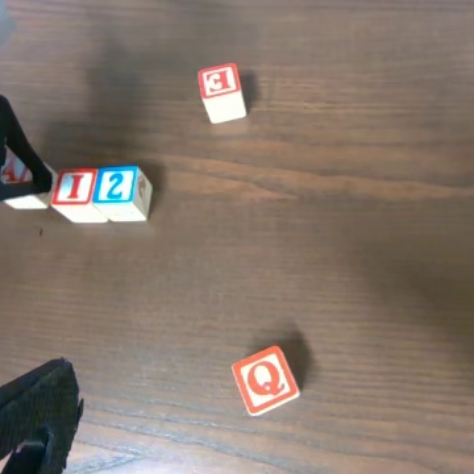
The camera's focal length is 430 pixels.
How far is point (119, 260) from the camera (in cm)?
31.0
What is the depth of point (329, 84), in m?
0.353
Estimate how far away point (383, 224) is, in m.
0.302
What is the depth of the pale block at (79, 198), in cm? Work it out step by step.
Actual size ≈ 3.9 cm
Edge pixels: (79, 169), (79, 223)
Size in the image = 223 − 169 = 54 px
Distance from the camera = focal length × actual size ÷ size in the image = 430 × 3.9 ÷ 54 = 31.1 cm
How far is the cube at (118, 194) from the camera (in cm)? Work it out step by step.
Actual size ≈ 3.9 cm
Edge pixels: (95, 194), (152, 194)
Size in the image = 152 − 95 = 57 px
Distance from the camera = focal length × actual size ÷ size in the image = 430 × 3.9 ÷ 57 = 29.4 cm
